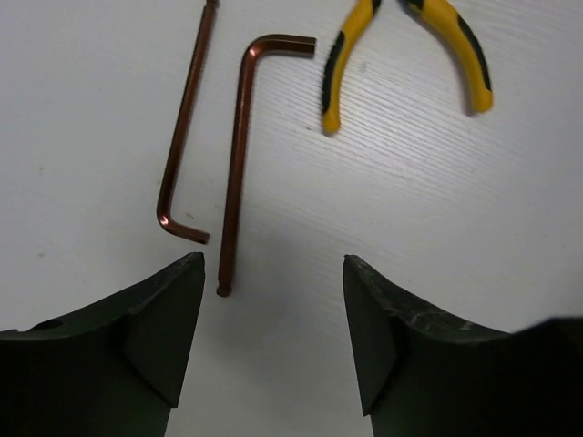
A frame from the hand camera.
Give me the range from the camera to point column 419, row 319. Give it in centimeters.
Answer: ~8.0 cm.
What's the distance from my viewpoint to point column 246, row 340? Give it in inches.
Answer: ~10.3 in.
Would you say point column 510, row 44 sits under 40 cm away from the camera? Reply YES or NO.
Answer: YES.
